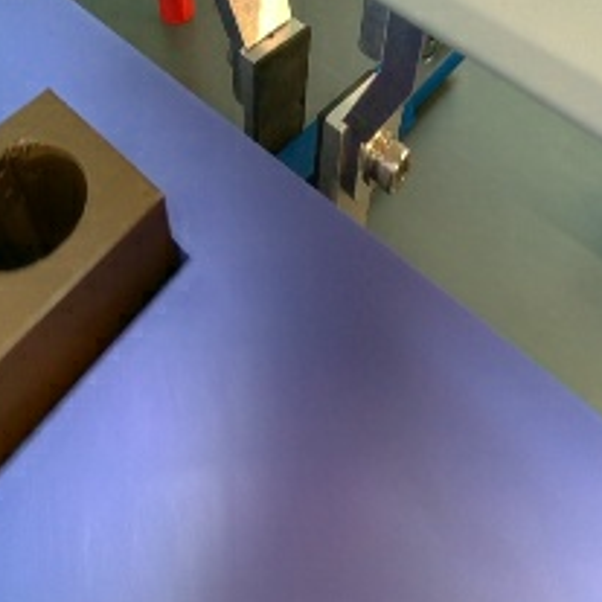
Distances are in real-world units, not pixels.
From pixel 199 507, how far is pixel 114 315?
0.027 meters

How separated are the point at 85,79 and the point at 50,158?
0.029 m

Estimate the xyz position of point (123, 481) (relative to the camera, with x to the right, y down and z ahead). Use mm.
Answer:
(-24, 18, 59)

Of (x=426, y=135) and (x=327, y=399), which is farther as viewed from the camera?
(x=426, y=135)

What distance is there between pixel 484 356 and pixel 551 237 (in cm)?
10.5

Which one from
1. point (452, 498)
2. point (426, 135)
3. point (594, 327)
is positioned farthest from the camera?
point (426, 135)

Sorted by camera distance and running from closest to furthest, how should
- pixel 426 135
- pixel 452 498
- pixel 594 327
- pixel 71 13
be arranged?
pixel 452 498, pixel 71 13, pixel 594 327, pixel 426 135

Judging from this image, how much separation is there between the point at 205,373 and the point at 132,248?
0.018 m

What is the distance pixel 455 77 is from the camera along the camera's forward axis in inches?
7.61

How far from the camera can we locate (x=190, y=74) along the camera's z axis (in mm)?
184

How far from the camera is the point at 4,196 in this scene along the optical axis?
7.2 cm

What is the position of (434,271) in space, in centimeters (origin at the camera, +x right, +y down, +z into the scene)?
(4.2, -0.7, 14.8)

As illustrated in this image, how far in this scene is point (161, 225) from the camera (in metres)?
0.071

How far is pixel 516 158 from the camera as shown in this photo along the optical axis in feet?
0.569

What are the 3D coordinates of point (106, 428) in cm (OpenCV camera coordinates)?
(-2.7, 1.3, 6.2)

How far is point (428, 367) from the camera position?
0.230 ft

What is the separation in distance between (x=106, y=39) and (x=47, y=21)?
0.016 m

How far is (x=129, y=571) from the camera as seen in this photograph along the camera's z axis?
55 mm

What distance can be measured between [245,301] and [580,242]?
0.133 m

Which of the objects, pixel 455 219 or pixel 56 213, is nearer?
pixel 56 213

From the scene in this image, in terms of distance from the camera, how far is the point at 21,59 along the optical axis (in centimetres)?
9.6

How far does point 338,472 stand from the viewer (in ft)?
0.204

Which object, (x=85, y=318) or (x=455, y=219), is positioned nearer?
(x=85, y=318)
